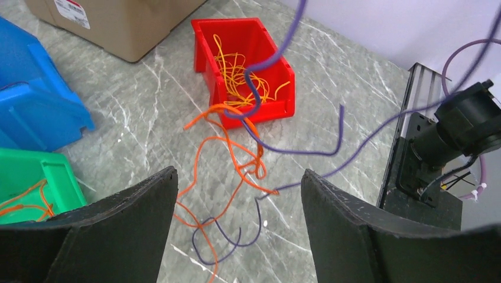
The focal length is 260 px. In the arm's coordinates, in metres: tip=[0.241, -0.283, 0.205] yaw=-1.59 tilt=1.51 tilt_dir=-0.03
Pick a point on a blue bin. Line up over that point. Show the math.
Blue bin: at (44, 113)
Spot straight below the gripper: (211, 249)
Gap right in the picture ≈ -0.192 m
Gap up in the picture ≈ 0.103 m
Picture right, in the arm's axes = (cos(yaw), sin(yaw)) = (cos(-1.59), sin(-1.59)) = (-0.019, -1.000)
Picture up, in the arm's axes = (-sin(yaw), cos(yaw)) = (1.000, -0.019)
Move = gap right × picture right + gap up × picture up = -0.192 × (-0.019, -1.000) + 0.103 × (1.000, -0.019) = (0.107, 0.190) m
Target = tip + move = (0.241, -0.283) + (0.107, 0.190) = (0.348, -0.093) m
Distance to move = √(0.107² + 0.190²) = 0.218 m
Already lined up (within 0.02 m)? 0.218 ≥ 0.02, so no
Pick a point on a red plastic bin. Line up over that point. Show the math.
Red plastic bin: at (242, 32)
Spot straight below the gripper: (211, 249)
Gap right in the picture ≈ 0.013 m
Gap up in the picture ≈ 0.342 m
Picture right, in the arm's axes = (cos(yaw), sin(yaw)) = (cos(-1.59), sin(-1.59)) = (-0.019, -1.000)
Picture up, in the arm's axes = (-sin(yaw), cos(yaw)) = (1.000, -0.019)
Move = gap right × picture right + gap up × picture up = 0.013 × (-0.019, -1.000) + 0.342 × (1.000, -0.019) = (0.342, -0.019) m
Target = tip + move = (0.241, -0.283) + (0.342, -0.019) = (0.583, -0.302) m
Distance to move = √(0.342² + (-0.019)²) = 0.343 m
Already lined up (within 0.02 m)? 0.343 ≥ 0.02, so no
